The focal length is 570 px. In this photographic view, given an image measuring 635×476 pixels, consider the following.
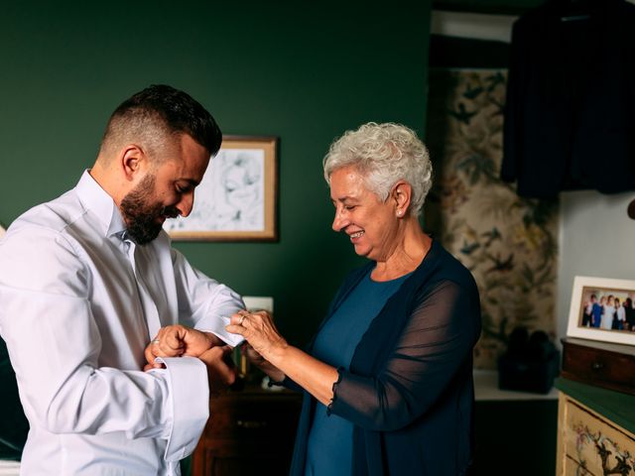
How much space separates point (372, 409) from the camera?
142 centimetres

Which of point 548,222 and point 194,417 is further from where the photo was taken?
point 548,222

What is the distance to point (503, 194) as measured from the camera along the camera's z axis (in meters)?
3.62

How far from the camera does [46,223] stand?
1206 millimetres

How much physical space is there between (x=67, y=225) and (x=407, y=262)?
0.95m

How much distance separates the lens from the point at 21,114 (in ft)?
9.25

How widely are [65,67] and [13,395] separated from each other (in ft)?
5.20

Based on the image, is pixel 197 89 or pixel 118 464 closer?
pixel 118 464

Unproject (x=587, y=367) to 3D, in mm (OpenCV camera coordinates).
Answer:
(1008, 483, 2111)

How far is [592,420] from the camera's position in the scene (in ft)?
6.56

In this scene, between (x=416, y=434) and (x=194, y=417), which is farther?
(x=416, y=434)

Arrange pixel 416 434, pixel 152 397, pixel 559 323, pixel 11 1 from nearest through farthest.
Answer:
pixel 152 397 → pixel 416 434 → pixel 11 1 → pixel 559 323

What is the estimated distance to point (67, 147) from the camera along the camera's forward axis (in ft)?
9.34

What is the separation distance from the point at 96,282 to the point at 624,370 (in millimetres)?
1778

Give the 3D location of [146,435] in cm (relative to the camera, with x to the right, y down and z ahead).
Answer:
(-36, 41, 118)

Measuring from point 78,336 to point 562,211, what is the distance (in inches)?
127

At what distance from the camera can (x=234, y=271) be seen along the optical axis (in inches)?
116

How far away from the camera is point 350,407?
4.66 feet

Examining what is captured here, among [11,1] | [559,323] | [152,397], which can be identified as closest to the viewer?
[152,397]

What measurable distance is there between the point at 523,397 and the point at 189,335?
2.46 m

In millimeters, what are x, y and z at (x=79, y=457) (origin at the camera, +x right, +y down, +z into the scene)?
(-513, 475, 1223)

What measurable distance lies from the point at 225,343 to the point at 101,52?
197 cm

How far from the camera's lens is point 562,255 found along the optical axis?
358cm
